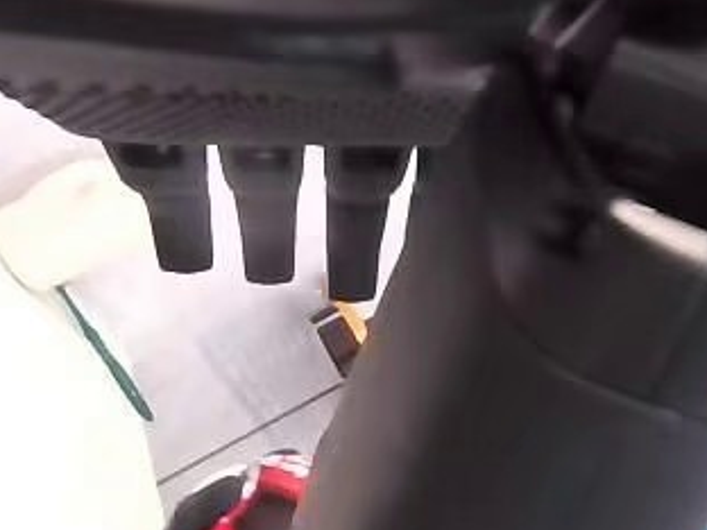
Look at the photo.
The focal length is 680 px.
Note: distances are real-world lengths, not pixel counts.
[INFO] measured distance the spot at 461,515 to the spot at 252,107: 4.9 centimetres.
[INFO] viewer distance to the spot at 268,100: 7.6 centimetres.
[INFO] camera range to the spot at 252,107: 7.8 centimetres.
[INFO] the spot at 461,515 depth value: 6.4 centimetres.
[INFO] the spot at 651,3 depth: 5.2 centimetres.
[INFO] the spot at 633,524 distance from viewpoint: 6.1 centimetres.
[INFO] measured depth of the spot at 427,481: 6.4 centimetres.
